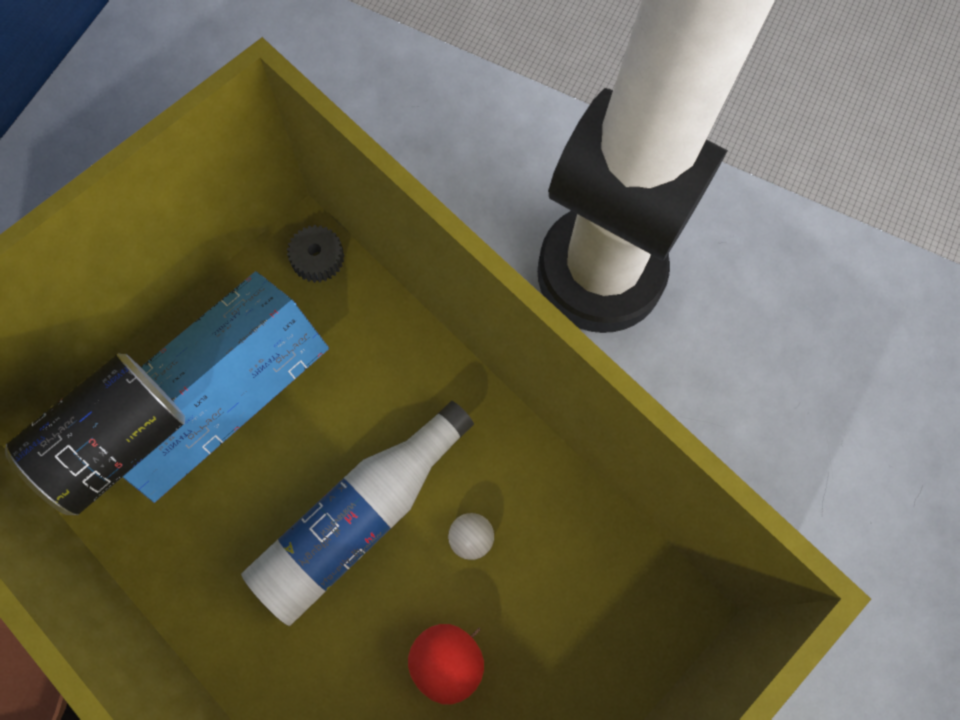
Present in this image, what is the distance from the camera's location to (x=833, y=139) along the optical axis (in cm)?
194.0

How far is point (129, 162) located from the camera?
648 millimetres

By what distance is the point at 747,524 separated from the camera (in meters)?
0.586

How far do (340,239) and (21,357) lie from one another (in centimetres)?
30.6

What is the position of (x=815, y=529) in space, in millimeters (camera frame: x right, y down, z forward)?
(305, 154, 783)

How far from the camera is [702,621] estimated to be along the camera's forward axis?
0.754 meters

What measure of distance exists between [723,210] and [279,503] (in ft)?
1.724

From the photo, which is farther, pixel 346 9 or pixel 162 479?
pixel 346 9

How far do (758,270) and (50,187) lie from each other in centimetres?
72.3

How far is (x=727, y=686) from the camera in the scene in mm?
605

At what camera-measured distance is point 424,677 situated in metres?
0.683

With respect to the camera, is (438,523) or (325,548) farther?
(438,523)

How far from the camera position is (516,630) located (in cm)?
74.9

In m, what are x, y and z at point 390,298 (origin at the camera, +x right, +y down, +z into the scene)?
(-0.088, -0.060, 0.844)

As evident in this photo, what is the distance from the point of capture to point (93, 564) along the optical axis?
74.1cm

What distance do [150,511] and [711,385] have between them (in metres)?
0.532

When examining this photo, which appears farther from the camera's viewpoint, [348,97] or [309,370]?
[348,97]
